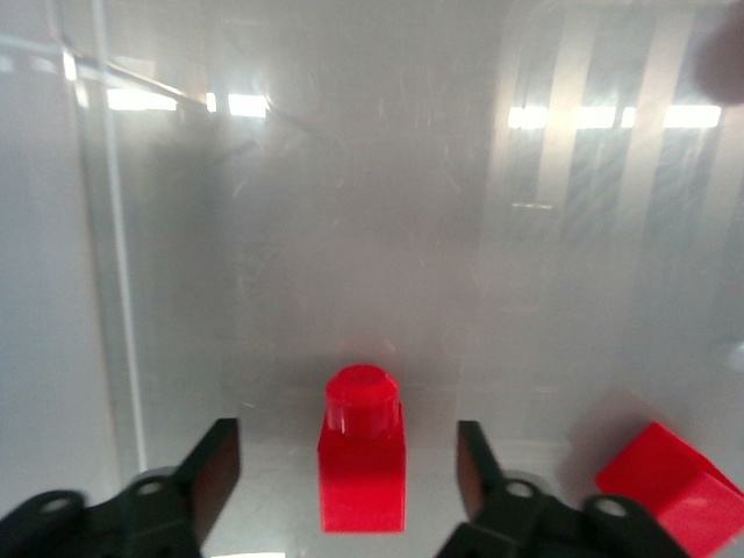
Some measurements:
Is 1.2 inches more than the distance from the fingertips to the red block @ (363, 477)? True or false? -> true
